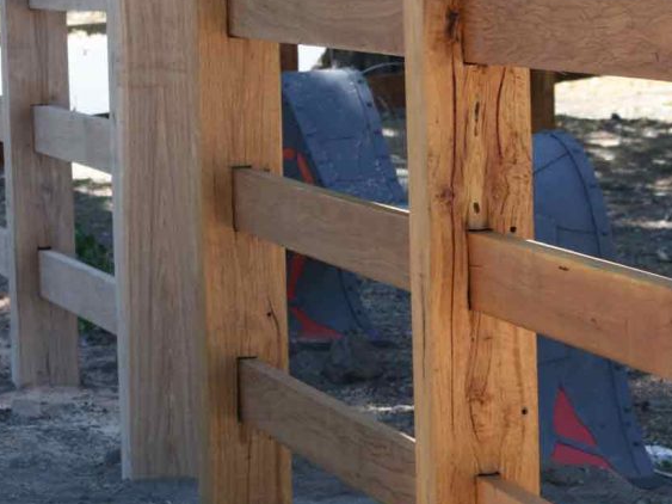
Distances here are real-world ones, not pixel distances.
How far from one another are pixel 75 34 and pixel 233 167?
3086 centimetres

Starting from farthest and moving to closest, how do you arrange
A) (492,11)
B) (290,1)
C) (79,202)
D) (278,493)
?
(79,202) > (278,493) > (290,1) > (492,11)

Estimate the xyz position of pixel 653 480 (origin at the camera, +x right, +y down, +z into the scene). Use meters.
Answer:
(0.88, 0.64, 9.02)

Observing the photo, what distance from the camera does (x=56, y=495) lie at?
9.19 metres

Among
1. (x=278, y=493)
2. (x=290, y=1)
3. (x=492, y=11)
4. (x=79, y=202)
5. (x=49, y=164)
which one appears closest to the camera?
(x=492, y=11)

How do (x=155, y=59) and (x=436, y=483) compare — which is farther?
(x=155, y=59)

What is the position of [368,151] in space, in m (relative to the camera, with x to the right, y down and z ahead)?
(0.11, -0.35, 11.38)

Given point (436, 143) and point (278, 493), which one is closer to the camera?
point (436, 143)

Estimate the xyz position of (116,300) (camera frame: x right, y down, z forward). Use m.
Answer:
(-0.65, 0.14, 9.58)

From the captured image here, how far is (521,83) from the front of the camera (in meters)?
5.43

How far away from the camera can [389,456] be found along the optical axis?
652 centimetres

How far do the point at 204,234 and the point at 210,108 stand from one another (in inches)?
12.8

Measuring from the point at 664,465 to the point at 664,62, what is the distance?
5.28 m

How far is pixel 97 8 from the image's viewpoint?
31.0 feet

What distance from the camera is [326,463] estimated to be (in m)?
7.13

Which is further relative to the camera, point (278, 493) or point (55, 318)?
point (55, 318)

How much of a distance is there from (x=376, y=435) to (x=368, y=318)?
5548mm

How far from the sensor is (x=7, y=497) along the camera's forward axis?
9.11m

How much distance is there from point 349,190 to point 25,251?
1.14 metres

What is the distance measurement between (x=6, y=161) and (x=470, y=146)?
6111mm

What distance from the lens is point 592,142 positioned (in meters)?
22.5

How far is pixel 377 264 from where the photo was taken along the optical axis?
635cm

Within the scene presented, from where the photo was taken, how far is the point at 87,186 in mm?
20226
